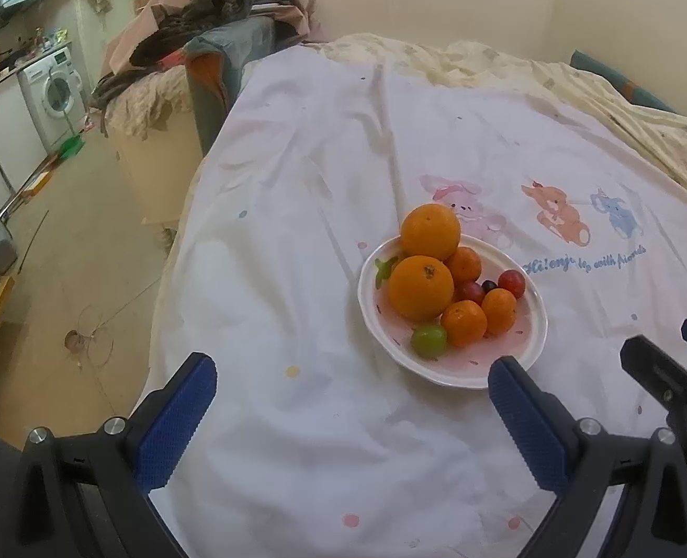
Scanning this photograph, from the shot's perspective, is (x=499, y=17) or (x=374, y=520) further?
(x=499, y=17)

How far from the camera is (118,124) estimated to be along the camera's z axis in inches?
22.15

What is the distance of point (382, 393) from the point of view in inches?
9.91

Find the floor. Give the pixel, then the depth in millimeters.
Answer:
(77,264), 956 millimeters

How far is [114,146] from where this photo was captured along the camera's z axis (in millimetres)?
656

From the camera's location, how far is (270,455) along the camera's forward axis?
20.3 cm

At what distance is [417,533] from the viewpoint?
0.564 feet

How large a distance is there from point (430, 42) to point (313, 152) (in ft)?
4.479

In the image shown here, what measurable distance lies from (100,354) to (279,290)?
2.769 feet

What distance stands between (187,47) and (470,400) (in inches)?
22.26

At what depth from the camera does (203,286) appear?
0.973 feet

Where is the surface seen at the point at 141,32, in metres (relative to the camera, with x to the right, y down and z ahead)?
(-0.476, -0.562, 0.467)

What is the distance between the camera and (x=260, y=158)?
0.415 meters

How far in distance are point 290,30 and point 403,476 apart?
1036mm

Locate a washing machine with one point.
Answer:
[59, 86]

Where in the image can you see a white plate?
[532, 348]

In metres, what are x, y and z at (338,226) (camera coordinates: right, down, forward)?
(-0.005, -0.060, 0.364)

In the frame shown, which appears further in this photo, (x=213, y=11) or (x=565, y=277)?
(x=213, y=11)

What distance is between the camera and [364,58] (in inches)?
28.38

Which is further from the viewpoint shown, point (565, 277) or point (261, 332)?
point (565, 277)
